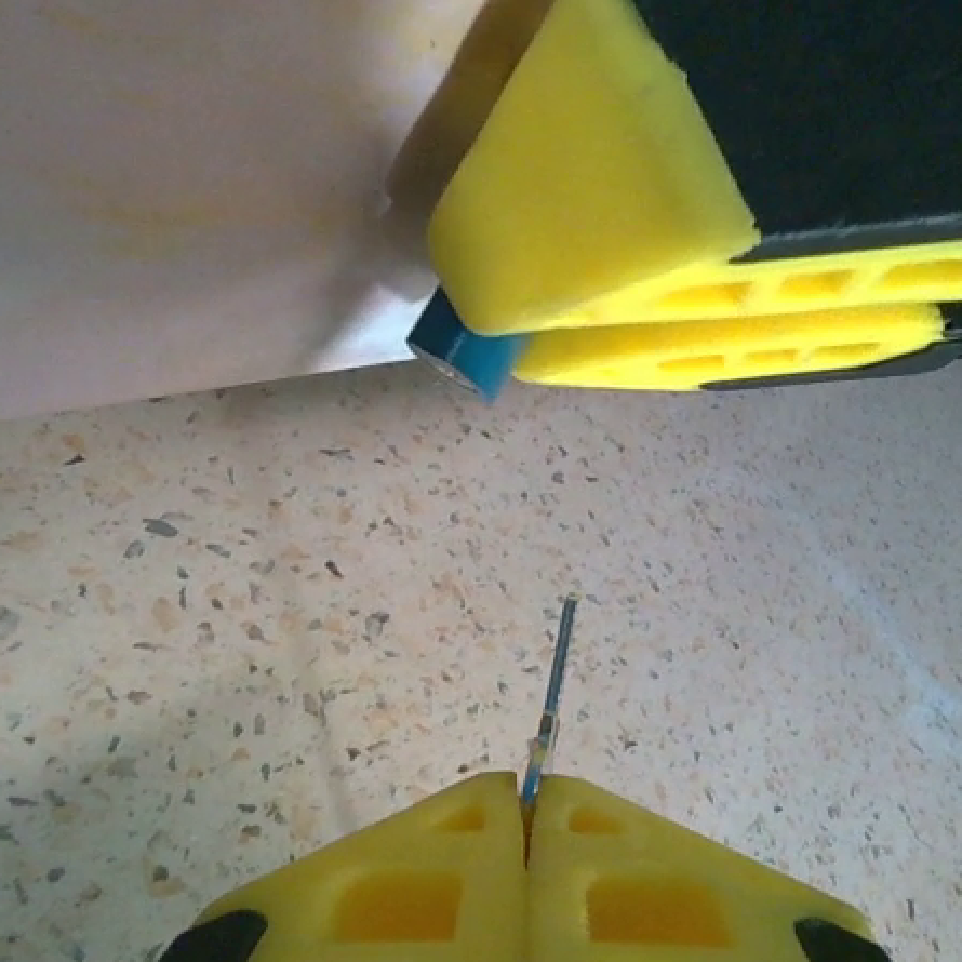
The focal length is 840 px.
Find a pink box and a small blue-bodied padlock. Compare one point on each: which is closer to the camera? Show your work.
Pink box: pixel (83, 195), depth ≈ 8.6 cm
Small blue-bodied padlock: pixel (459, 349), depth ≈ 10.7 cm
Compare the depths: 8.6 < 10.7
Answer: pink box
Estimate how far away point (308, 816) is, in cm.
12.0
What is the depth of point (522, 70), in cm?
9.0
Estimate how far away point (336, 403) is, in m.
0.17
